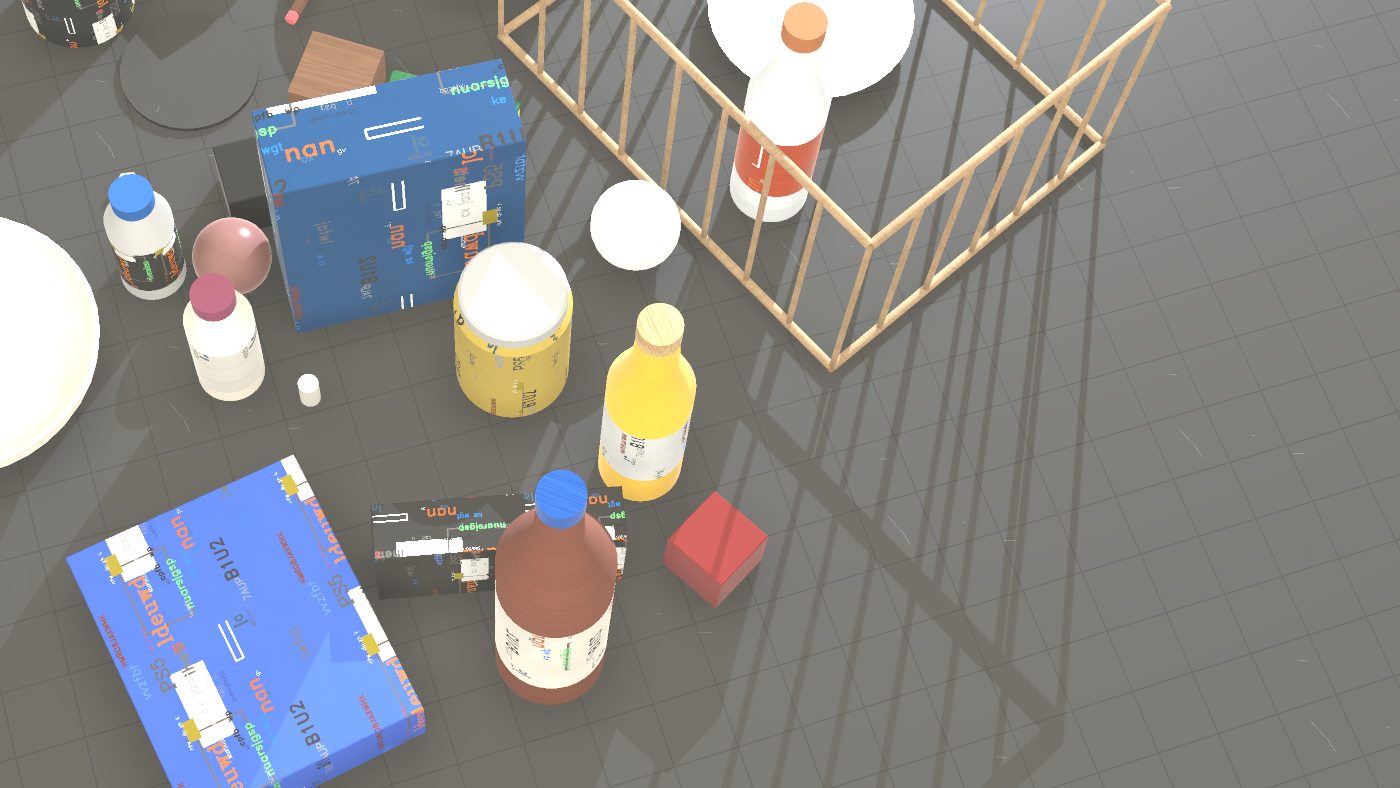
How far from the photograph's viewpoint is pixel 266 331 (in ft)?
5.504

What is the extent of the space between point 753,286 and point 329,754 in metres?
0.474

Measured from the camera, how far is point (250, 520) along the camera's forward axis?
1.558 meters

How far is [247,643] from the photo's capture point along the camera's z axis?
1.523m

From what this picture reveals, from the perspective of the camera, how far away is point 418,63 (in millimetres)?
1779

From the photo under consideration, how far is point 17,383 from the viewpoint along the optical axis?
1641 mm

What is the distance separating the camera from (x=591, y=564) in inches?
54.91

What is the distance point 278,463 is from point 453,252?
195mm

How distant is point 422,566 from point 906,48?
57.5cm

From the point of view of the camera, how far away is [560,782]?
1561mm

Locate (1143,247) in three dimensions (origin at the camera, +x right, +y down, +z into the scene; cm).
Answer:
(34.0, -11.2, 176.5)

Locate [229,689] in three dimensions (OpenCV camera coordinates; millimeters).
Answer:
(-308, 194, 1510)

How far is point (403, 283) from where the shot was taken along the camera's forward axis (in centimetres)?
165.6

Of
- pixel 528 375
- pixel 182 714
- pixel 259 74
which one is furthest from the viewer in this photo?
pixel 259 74

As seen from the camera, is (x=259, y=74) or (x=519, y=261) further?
(x=259, y=74)

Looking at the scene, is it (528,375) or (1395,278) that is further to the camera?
(1395,278)

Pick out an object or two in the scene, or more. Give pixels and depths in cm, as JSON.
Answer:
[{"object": "bottle", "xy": [784, 116], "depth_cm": 161.4}, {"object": "jar", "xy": [512, 329], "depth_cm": 155.1}]

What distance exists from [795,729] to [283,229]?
0.487 metres
